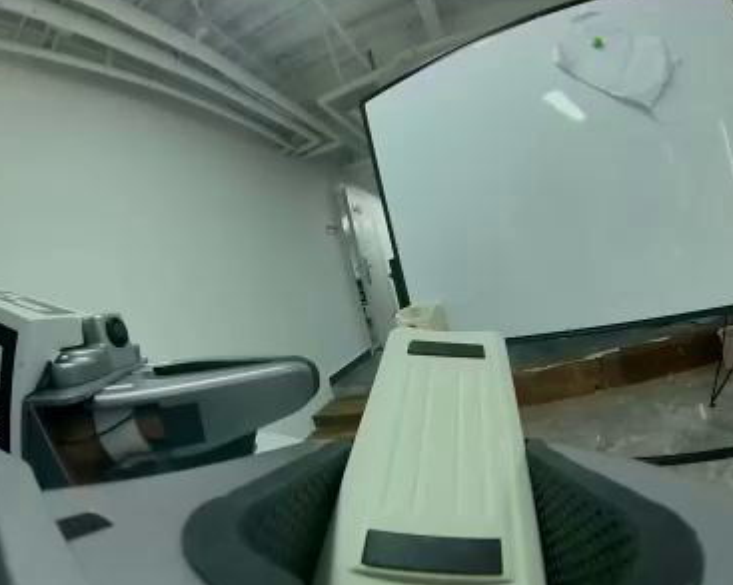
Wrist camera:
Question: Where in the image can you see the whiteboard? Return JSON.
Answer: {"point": [596, 210]}

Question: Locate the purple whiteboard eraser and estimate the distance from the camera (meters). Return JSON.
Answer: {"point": null, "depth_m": null}

